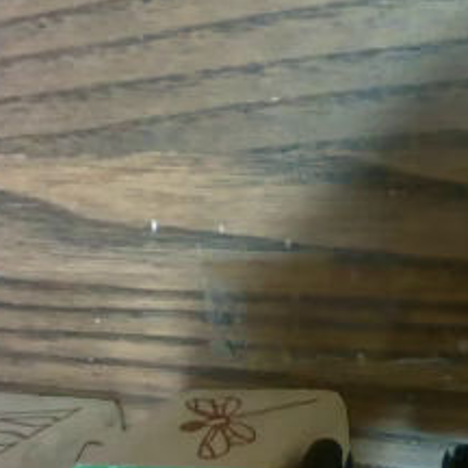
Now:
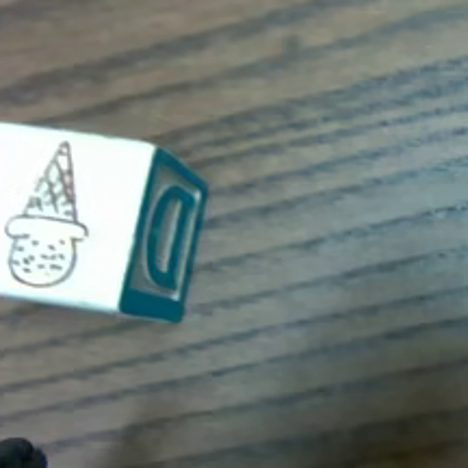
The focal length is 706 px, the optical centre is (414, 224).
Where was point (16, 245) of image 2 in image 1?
out of view
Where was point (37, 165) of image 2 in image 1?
out of view
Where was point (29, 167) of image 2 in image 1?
out of view
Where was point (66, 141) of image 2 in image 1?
out of view
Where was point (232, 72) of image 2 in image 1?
out of view
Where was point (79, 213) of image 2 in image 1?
out of view
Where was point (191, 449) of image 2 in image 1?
[412, 33]
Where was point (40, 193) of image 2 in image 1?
out of view
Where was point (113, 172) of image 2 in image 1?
out of view
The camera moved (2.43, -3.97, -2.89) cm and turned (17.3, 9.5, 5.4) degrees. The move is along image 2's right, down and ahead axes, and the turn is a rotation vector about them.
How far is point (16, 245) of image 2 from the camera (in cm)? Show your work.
Match in image 1: out of view, so can't triangulate
Depth ≈ 11.7 cm
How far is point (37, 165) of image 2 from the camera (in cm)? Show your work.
Match in image 1: out of view, so can't triangulate
Depth ≈ 11.9 cm
